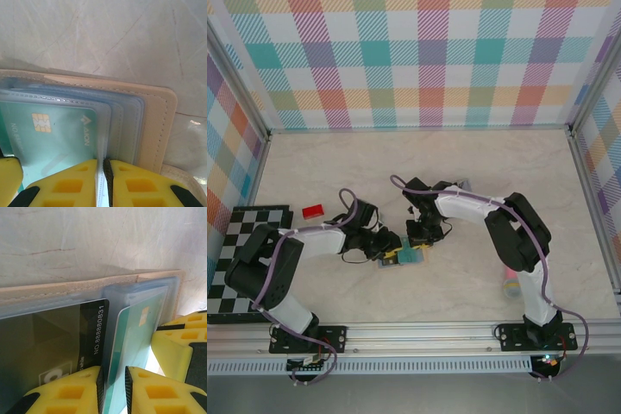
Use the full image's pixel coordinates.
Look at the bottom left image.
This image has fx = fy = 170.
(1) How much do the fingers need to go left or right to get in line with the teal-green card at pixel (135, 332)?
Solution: right 1.2 centimetres
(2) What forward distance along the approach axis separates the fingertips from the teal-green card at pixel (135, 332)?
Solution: about 1.5 centimetres
